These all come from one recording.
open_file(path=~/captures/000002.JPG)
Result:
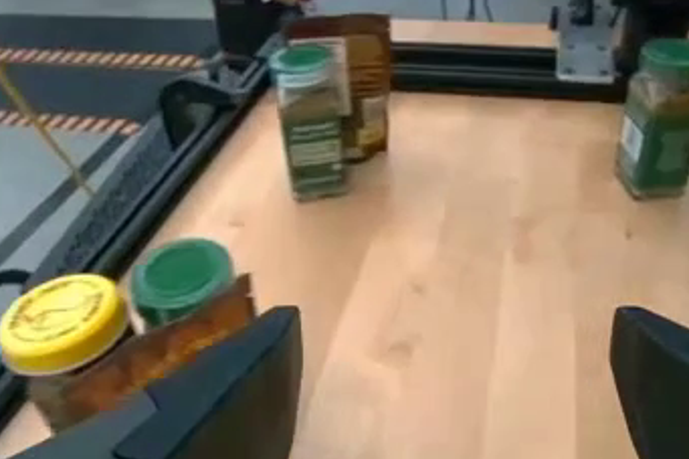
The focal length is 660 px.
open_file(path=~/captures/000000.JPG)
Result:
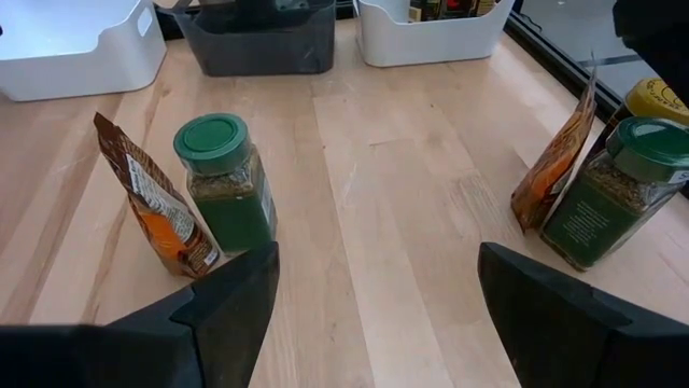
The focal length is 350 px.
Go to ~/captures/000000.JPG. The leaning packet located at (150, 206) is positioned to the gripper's left.
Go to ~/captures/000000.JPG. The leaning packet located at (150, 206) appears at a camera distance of 20 cm.
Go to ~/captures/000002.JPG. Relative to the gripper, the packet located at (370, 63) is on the left.
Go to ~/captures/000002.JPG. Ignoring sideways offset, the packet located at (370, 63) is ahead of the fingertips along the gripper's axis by 41 cm.
